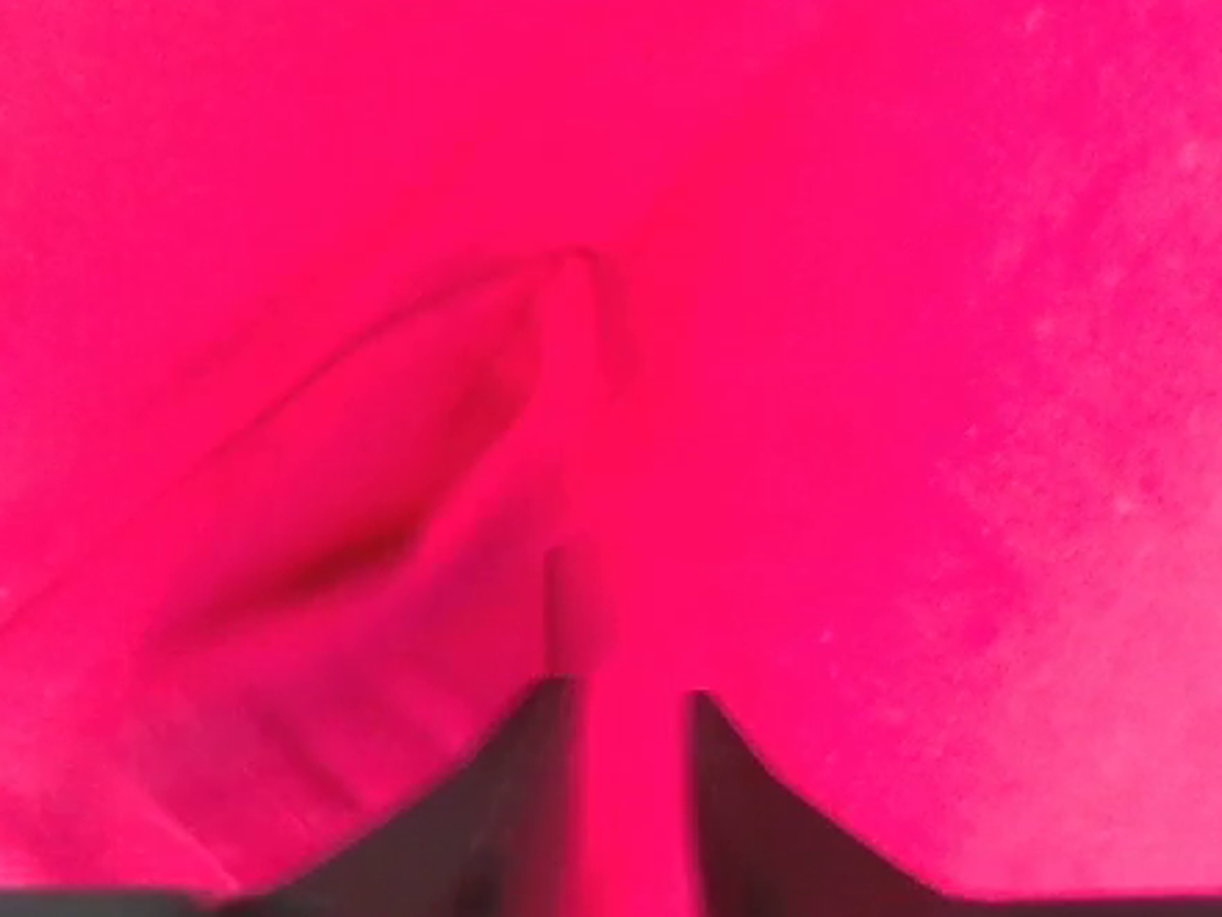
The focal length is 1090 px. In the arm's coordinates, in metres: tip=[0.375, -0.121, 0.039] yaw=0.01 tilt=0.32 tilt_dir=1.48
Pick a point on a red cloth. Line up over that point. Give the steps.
Red cloth: pixel (1015, 314)
Spot straight below the gripper: (619, 614)
Offset right in the image ≈ 0.053 m
Offset up in the image ≈ 0.047 m
Image right, in the arm's axes = (cos(yaw), sin(yaw)) = (cos(0.01), sin(0.01)) = (1.000, 0.010)
Image up, in the arm's axes = (-sin(yaw), cos(yaw)) = (-0.010, 1.000)
Move = offset right × image right + offset up × image up = 0.053 × (1.000, 0.010) + 0.047 × (-0.010, 1.000) = (0.053, 0.048) m
Target = tip + move = (0.375, -0.121) + (0.053, 0.048) = (0.428, -0.073) m
Length of the move = √(0.053² + 0.048²) = 0.072 m
Already lined up (within 0.02 m)? 0.072 ≥ 0.02, so no
